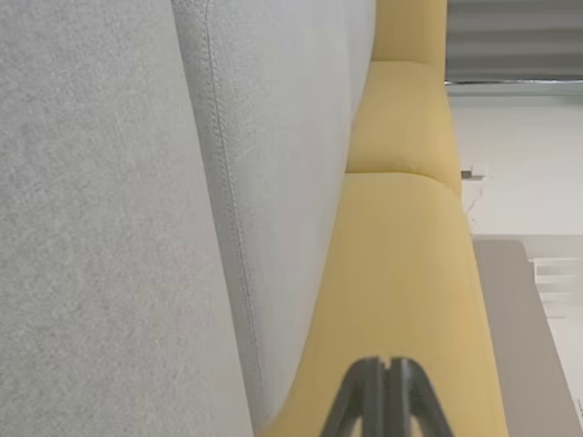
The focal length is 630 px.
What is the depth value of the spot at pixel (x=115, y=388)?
27.2 cm.
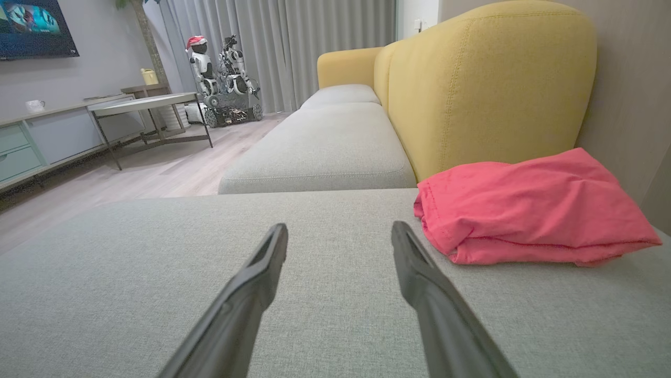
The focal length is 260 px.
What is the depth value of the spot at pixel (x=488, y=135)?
53.8 cm.
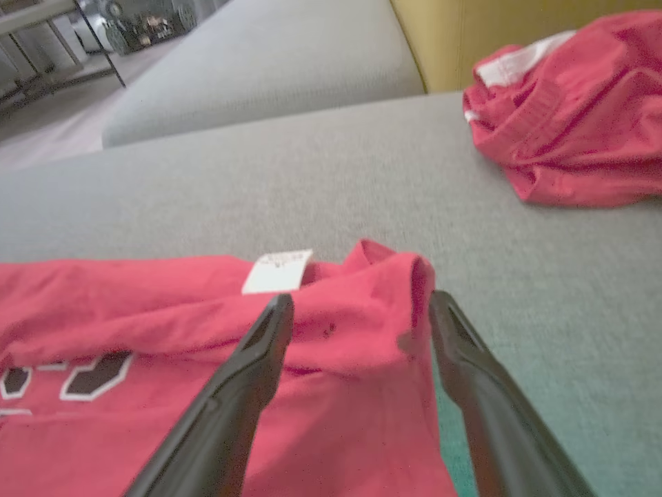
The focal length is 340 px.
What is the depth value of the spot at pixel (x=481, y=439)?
6.4 cm.
